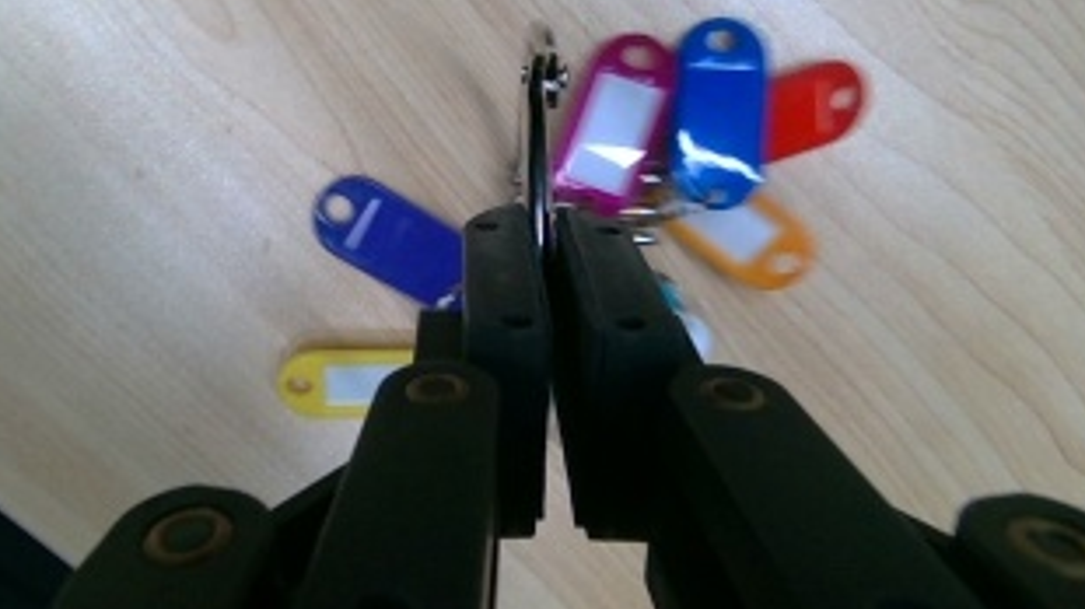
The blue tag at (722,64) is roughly 2.1 cm across.
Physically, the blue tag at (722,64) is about 4.7 cm in length.
